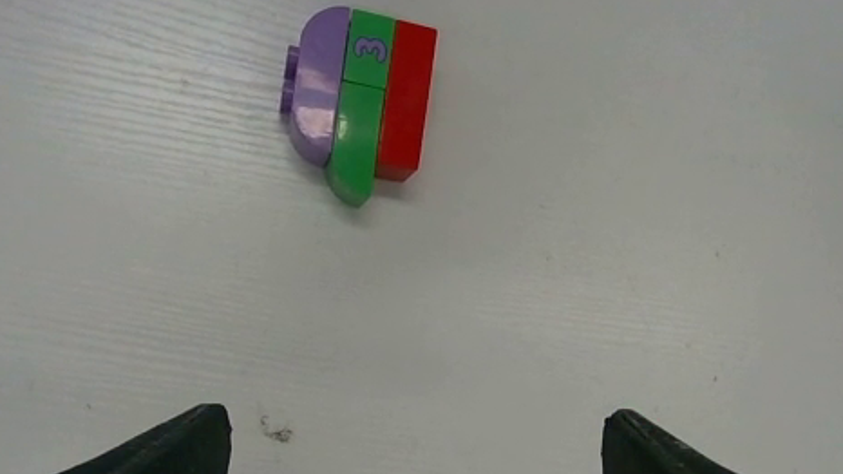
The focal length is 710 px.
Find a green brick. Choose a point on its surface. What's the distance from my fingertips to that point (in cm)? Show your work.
Where the fingertips would meet: at (410, 422), depth ≈ 14.9 cm
Green brick: at (373, 31), depth ≈ 29.9 cm
Ahead = object depth - fingertip depth = 29.9 - 14.9 = 15.0 cm
Right of the fingertips ≈ -2.1 cm
Down from the fingertips ≈ -14.9 cm
Straight-line distance = √(ahead² + right² + down²) = √(15.0² + (-2.1)² + (-14.9)²) = 21.2 cm
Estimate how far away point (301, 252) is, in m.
0.326
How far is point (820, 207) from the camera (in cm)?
39.9
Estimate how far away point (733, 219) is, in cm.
38.4
